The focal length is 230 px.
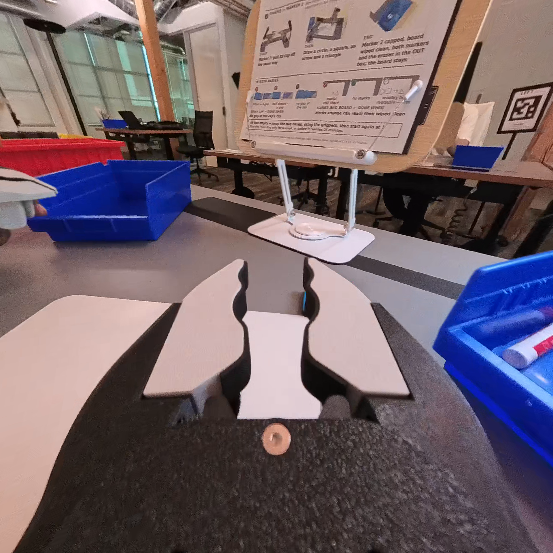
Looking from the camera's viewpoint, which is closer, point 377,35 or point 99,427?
point 99,427

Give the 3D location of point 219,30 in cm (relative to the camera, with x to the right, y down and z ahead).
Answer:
(-98.7, -424.8, 400.4)

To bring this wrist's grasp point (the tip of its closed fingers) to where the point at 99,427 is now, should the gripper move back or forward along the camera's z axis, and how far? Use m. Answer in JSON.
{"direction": "back", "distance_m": 0.089}

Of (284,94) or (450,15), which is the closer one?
(450,15)

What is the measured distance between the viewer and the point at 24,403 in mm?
184

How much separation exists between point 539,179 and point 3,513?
5.599 feet

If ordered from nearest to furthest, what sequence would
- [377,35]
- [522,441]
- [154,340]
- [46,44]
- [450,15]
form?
[154,340] → [522,441] → [450,15] → [377,35] → [46,44]

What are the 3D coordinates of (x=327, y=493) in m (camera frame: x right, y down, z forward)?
(0.009, 0.039, 0.042)

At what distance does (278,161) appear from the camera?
0.430m

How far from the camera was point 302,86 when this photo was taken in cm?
35.0

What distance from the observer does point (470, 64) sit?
1.041 meters

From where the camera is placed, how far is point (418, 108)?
0.275 meters

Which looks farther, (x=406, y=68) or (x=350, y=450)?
(x=406, y=68)

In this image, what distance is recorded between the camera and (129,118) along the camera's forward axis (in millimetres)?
2966

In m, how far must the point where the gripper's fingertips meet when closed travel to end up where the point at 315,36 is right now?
0.383

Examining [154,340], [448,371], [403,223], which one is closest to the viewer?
[154,340]

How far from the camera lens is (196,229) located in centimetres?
49.0

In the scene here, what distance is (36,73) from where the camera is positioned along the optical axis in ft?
15.682

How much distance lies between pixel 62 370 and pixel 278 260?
0.285m

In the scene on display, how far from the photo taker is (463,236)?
230.4 centimetres

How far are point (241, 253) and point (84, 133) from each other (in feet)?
16.198

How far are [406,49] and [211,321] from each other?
0.384 m

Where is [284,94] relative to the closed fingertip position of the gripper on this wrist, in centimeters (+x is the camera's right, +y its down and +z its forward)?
(1.3, -28.1, 22.4)

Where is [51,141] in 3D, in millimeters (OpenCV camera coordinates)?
(-785, -472, 810)

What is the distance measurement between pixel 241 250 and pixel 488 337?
0.344 metres

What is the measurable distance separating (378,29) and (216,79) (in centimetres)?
582.0

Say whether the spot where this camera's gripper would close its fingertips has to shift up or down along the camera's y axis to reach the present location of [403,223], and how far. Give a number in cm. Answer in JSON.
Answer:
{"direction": "up", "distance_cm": 43.4}
